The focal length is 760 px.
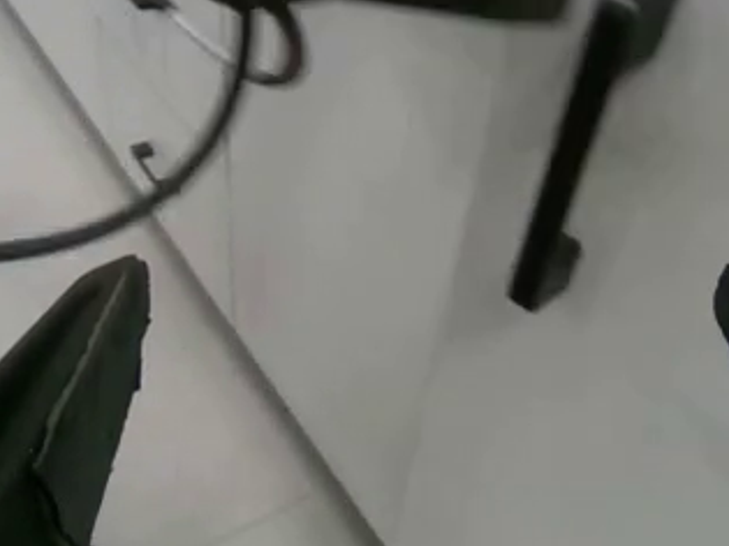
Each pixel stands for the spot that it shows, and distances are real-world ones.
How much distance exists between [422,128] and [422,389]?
0.189 m

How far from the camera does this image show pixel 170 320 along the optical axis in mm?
1011

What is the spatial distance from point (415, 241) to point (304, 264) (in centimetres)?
17.6

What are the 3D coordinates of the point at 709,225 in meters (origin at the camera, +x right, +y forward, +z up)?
(0.131, 0.284, 0.018)

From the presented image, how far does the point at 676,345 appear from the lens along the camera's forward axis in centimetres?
31.6

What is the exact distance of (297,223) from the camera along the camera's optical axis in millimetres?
604

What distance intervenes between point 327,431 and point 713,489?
432mm

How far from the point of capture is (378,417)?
601 millimetres

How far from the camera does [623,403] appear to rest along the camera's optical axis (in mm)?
353

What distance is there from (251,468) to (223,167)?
352 millimetres

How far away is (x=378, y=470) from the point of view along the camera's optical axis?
2.091 feet

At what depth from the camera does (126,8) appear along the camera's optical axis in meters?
0.811

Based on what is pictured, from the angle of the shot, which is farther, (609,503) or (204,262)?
(204,262)

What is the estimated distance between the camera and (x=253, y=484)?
839 millimetres

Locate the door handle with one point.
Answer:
(582,146)

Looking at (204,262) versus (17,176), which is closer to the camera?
(204,262)

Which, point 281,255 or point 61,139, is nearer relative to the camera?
point 281,255

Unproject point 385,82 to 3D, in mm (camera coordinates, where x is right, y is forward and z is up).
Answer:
(12, 441, 110)
